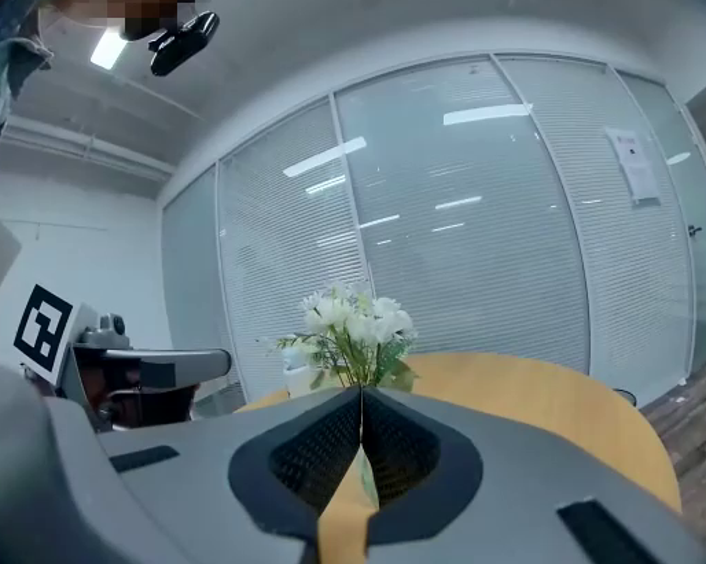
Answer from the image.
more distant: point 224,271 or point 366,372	Point 224,271.
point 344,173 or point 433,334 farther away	Point 344,173.
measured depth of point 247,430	2.3 inches.
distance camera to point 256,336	50.8 inches.
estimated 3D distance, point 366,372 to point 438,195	37.1 inches.
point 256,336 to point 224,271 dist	21.4 inches.
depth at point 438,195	35.6 inches.
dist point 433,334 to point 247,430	38.4 inches.
